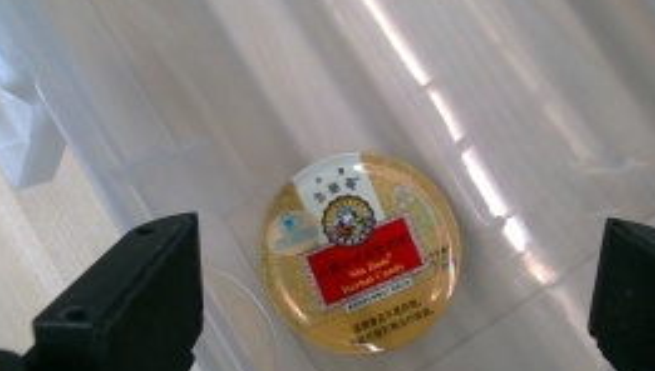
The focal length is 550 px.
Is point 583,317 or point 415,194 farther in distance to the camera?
point 583,317

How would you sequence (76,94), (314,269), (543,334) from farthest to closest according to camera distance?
(543,334) > (314,269) > (76,94)

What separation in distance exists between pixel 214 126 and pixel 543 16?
0.473 feet

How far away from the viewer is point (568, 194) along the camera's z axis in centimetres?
21.9

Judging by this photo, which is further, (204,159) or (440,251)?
(204,159)

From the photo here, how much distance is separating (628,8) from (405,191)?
13.4 centimetres

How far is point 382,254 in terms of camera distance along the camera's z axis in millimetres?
184

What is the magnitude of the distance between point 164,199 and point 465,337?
0.13 meters

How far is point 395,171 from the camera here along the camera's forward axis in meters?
0.19

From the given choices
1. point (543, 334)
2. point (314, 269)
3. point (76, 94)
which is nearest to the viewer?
point (76, 94)

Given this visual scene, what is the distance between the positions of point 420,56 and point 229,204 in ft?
0.32

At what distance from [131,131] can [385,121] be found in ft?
0.33

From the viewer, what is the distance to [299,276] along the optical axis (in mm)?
183

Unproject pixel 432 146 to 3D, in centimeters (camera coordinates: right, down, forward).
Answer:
(4.3, -1.6, 22.0)

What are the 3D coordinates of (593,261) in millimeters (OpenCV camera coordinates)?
(107, 31, 215)

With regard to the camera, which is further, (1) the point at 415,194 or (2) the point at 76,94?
(1) the point at 415,194

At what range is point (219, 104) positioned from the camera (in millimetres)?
222

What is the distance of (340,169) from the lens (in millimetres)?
189

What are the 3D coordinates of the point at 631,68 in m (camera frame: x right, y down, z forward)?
(0.128, -0.049, 0.226)

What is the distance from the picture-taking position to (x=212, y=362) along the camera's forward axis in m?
0.21

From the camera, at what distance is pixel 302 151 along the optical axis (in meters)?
0.22

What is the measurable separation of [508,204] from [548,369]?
0.220ft

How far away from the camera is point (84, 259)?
212 millimetres
